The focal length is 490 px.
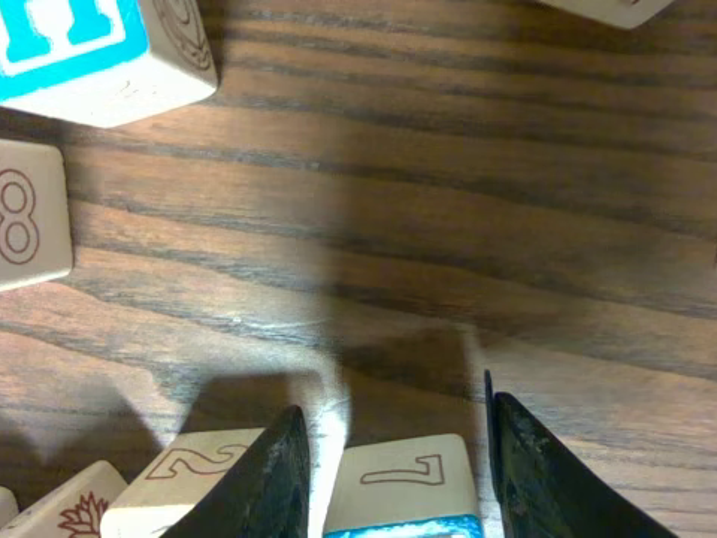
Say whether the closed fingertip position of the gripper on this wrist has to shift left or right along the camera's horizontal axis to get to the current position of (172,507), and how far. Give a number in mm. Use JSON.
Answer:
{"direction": "left", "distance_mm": 40}

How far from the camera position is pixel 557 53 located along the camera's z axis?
0.332ft

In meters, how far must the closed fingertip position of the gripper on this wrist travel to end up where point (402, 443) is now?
0.023

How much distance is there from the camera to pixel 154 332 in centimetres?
12.0

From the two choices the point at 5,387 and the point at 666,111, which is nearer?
the point at 666,111

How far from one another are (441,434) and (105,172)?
0.101 m

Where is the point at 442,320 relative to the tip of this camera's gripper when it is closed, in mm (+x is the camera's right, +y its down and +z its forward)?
(14, -22, 17)

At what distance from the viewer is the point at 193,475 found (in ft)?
0.333

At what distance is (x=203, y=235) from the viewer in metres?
0.115

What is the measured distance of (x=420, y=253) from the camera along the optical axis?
110 mm

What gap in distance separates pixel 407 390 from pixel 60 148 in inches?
3.90

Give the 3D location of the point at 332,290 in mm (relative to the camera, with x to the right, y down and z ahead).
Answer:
(-6, 5, 114)

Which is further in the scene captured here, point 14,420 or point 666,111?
point 14,420

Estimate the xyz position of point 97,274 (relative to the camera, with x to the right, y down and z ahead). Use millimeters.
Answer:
(-62, 1, 120)

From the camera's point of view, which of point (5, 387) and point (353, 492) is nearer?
point (353, 492)

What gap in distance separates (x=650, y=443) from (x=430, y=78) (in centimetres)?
9.9

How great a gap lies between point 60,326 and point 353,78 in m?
0.093

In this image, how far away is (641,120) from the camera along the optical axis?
101 mm

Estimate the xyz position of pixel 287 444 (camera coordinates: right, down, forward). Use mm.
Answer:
(-12, 29, 82)

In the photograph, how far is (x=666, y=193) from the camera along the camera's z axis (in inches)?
4.04

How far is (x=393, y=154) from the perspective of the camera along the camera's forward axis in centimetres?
10.8

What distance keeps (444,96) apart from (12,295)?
0.114m

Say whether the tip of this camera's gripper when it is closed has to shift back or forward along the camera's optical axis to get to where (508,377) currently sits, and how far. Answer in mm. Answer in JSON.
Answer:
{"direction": "forward", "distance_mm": 17}

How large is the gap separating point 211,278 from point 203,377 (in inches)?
0.97

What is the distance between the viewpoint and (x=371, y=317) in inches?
4.48
